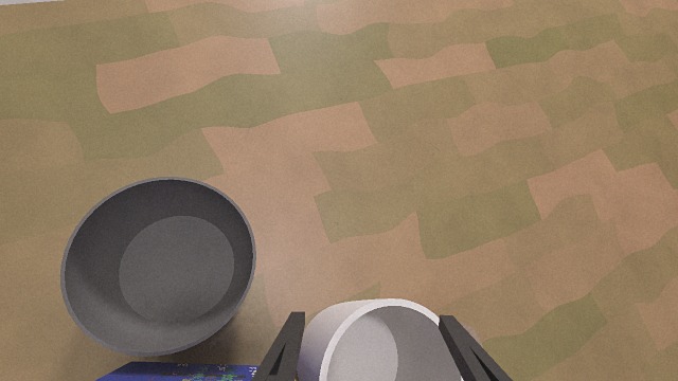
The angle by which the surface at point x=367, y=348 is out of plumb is 90°.
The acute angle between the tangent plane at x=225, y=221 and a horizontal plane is 68°.
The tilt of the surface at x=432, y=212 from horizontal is 0°.
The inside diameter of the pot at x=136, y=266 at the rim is 0.10 metres.
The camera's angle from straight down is 24°.
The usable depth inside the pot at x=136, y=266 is 0.05 metres.
